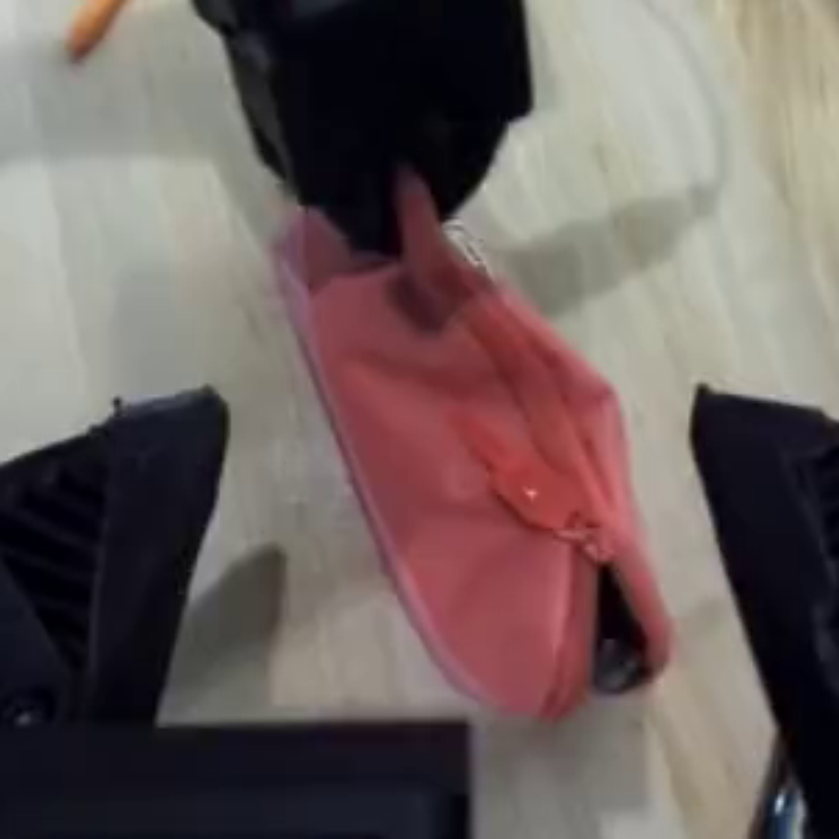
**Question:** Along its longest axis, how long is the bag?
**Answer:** Around 0.177m.

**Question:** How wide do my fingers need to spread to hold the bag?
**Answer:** Around 0.103m.

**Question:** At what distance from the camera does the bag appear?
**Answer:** Around 0.360m.

